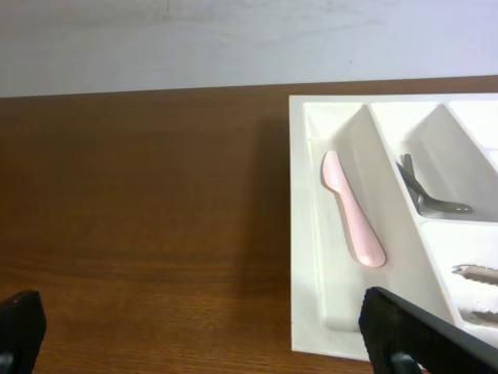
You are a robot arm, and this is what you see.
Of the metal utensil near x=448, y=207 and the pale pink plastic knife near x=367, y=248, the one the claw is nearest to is the pale pink plastic knife.
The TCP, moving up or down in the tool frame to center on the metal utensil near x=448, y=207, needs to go 8.4 cm down.
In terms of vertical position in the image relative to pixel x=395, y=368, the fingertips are further up.
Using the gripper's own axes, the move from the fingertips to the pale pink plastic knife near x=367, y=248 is 14.4 cm right, 10.7 cm down and 17.3 cm forward.
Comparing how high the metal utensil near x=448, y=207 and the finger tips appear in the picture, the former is higher.
